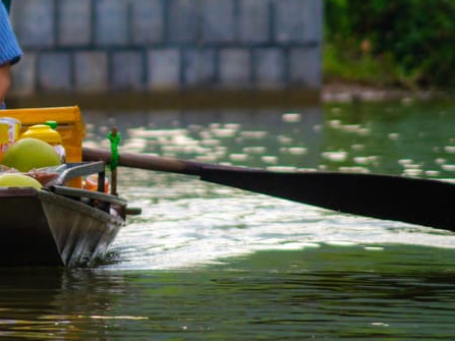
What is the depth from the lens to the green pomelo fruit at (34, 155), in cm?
1399.2
